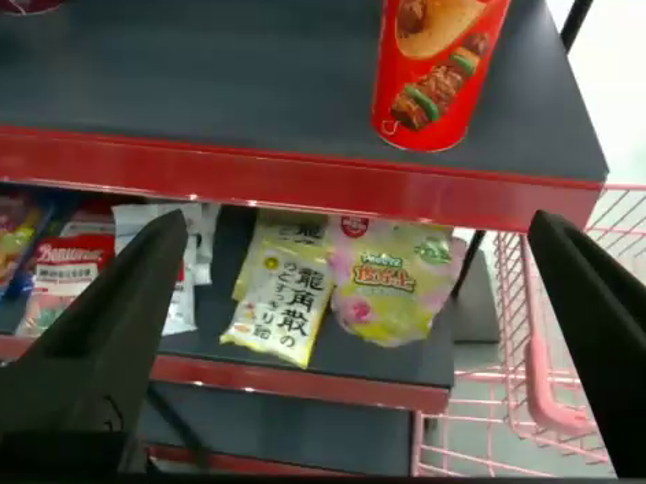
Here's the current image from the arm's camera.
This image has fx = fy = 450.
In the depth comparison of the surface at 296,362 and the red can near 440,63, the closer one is the red can near 440,63.
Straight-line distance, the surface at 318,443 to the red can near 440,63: 87.1 centimeters.
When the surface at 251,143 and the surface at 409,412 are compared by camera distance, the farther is the surface at 409,412.
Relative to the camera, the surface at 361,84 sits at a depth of 33.9 centimeters.
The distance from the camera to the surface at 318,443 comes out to 93.9 centimeters.
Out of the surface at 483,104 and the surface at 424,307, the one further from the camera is the surface at 424,307.
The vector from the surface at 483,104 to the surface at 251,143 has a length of 16.7 centimeters.
